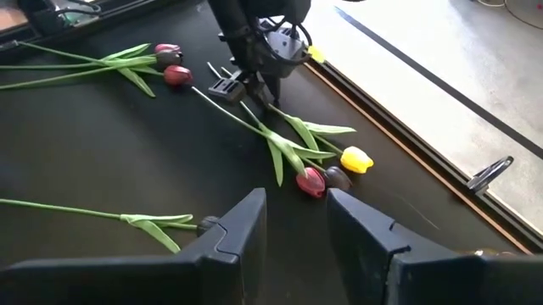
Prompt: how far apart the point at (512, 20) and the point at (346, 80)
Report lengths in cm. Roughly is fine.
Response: Around 255 centimetres, point to point.

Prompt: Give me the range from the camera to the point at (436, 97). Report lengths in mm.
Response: It's about 1708 millimetres away.

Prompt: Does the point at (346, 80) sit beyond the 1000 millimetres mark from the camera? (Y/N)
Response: N.

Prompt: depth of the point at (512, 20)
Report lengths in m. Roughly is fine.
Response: 2.16 metres.

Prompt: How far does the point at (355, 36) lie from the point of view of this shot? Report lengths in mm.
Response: That's 1982 millimetres.

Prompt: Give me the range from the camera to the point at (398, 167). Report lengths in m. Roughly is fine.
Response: The point at (398, 167) sits about 0.45 metres away.

